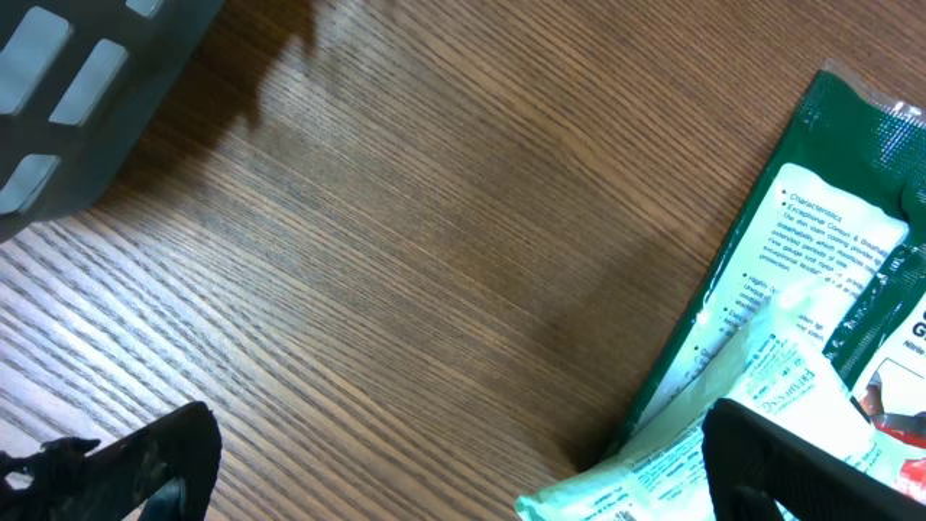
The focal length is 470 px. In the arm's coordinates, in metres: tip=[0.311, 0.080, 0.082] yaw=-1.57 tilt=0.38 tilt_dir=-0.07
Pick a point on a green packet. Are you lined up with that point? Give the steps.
Green packet: at (831, 219)
Where the gripper would land: (455, 328)
Offset right in the picture ≈ 0.142 m
Offset up in the picture ≈ 0.045 m
Picture right, in the arm's axes = (cos(yaw), sin(yaw)) = (cos(-1.57), sin(-1.57)) = (0.001, -1.000)
Picture up, in the arm's axes = (-sin(yaw), cos(yaw)) = (1.000, 0.001)
Move = offset right * picture right + offset up * picture up = 0.142 * (0.001, -1.000) + 0.045 * (1.000, 0.001) = (0.045, -0.142) m
Target = tip + move = (0.311, 0.080) + (0.045, -0.142) = (0.356, -0.062) m
Length of the move = sqrt(0.045^2 + (-0.142)^2) = 0.149 m
Lined up (within 0.02 m)? 0.149 >= 0.02, so no
